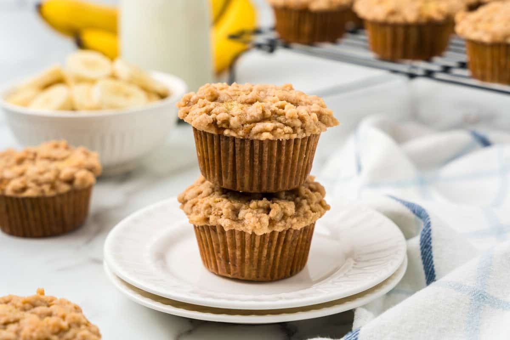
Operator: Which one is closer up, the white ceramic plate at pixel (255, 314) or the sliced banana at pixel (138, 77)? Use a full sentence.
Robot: In this photo, of the white ceramic plate at pixel (255, 314) and the sliced banana at pixel (138, 77), the one closer to the camera is the white ceramic plate.
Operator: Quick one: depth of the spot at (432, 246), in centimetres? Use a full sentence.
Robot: The distance between the lens and the spot at (432, 246) is 50.3 cm.
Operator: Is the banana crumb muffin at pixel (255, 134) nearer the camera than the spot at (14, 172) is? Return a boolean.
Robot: True
